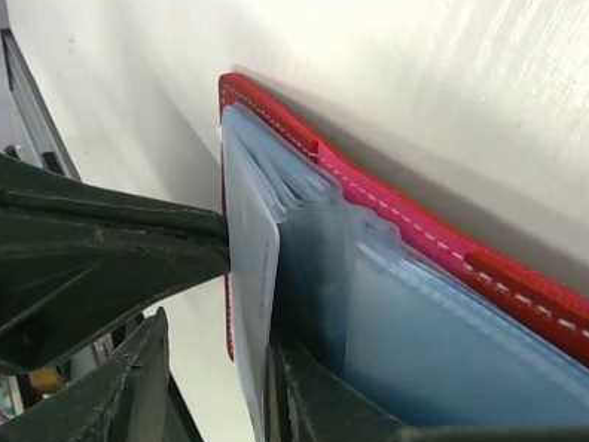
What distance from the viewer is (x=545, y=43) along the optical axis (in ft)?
0.270

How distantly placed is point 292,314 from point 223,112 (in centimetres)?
5.6

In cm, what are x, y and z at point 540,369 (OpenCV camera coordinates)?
(3.3, 2.0, 8.0)

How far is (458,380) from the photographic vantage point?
93 mm

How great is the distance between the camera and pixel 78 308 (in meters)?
0.176

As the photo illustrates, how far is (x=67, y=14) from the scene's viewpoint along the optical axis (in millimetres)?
322

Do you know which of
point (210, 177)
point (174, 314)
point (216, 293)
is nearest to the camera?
point (210, 177)

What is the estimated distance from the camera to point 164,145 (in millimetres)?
228

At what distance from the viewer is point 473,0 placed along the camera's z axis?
3.57 inches

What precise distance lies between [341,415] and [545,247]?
1.52 inches

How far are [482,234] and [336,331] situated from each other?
3.5 cm

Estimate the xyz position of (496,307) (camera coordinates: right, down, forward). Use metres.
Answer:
(0.030, 0.013, 0.089)

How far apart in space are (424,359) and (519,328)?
0.062 ft

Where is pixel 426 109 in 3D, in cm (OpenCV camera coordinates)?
(2.2, -1.9, 10.3)

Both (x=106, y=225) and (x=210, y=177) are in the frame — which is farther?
(x=210, y=177)

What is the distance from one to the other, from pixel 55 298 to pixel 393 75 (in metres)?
0.119

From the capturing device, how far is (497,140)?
0.303 ft

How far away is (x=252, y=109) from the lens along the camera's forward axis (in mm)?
147

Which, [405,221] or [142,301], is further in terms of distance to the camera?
[142,301]

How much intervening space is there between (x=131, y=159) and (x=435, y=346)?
0.209m

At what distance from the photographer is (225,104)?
0.161 meters

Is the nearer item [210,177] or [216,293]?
[210,177]

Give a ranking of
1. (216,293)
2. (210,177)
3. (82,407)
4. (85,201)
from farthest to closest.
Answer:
(216,293) > (210,177) > (85,201) > (82,407)
